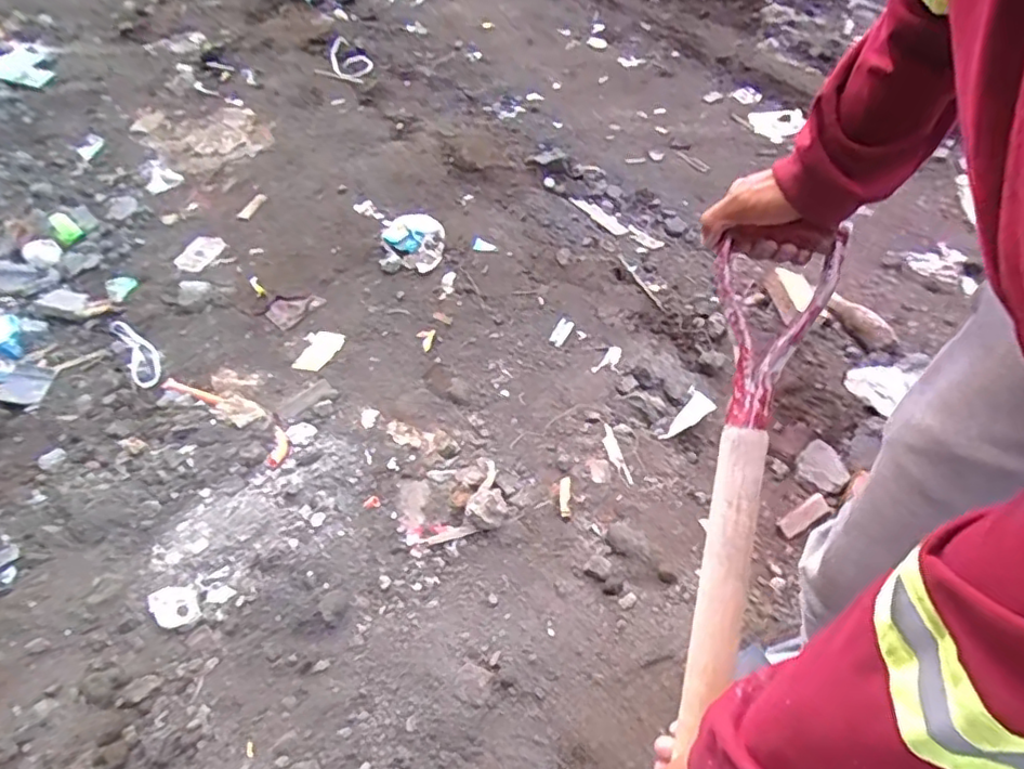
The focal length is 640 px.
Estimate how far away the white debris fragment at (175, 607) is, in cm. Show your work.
Endpoints: (147, 608), (200, 608)
Real size ≈ 8.5 cm
Apparent size = 200 - 147 = 53 px
Depth = focal length × real size / apparent size = 640 × 8.5 / 53 = 102.6 cm
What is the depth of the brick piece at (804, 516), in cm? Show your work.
Endpoints: (780, 534), (826, 500)
Real size ≈ 9.7 cm
Apparent size = √((826 - 780)² + (534 - 500)²) = 57 px
Depth = focal length × real size / apparent size = 640 × 9.7 / 57 = 108.9 cm
